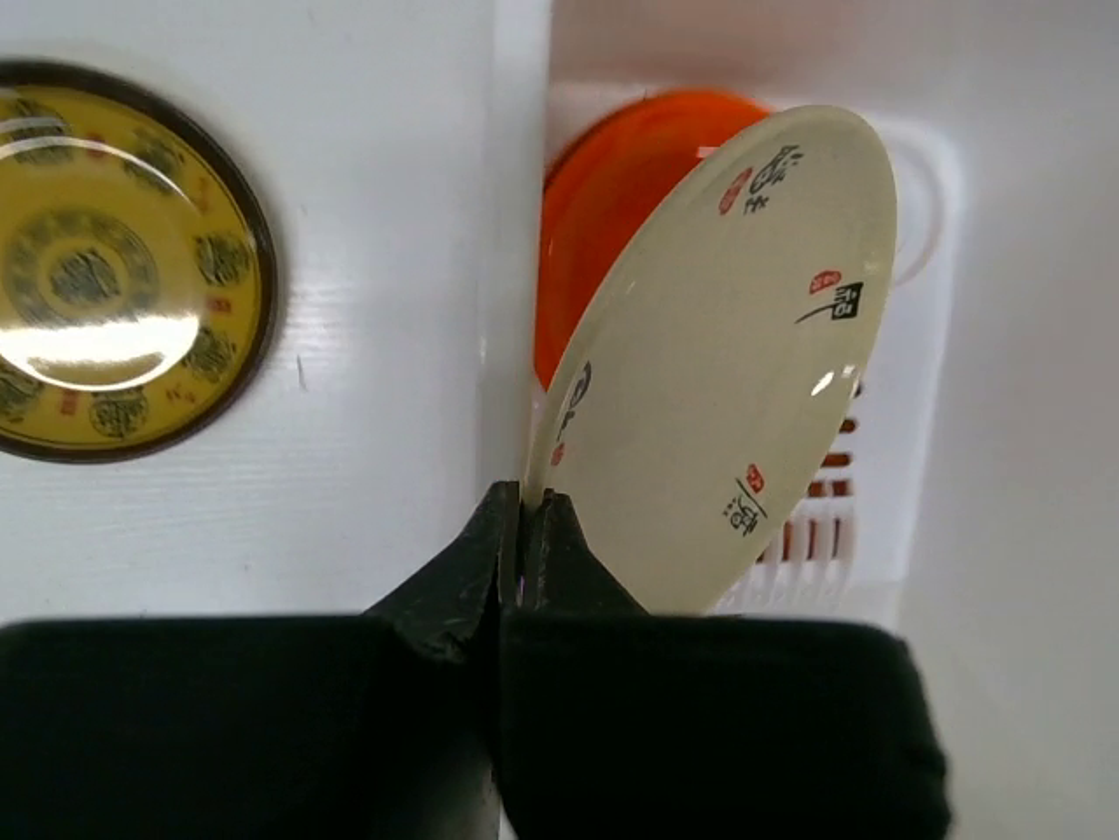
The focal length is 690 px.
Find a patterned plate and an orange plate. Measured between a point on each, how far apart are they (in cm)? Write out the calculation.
Patterned plate: at (137, 254), depth ≈ 27.5 cm
Orange plate: at (626, 161), depth ≈ 25.8 cm
Offset across the image ≈ 19.8 cm
Depth offset = 27.5 - 25.8 = 1.7 cm
Distance = √(offset across the image² + depth offset²) = √(19.8² + 1.7²) = 19.9 cm
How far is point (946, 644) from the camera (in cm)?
34.6
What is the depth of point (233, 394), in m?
0.287
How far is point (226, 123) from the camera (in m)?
0.274
